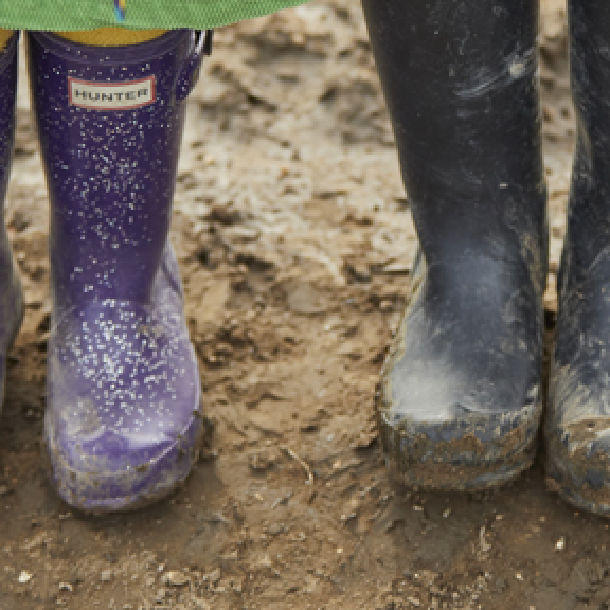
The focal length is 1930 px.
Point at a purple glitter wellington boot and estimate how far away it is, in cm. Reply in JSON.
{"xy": [117, 267], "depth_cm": 88.8}
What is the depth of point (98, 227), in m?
0.875
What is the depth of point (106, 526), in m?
0.882
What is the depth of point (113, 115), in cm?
84.0
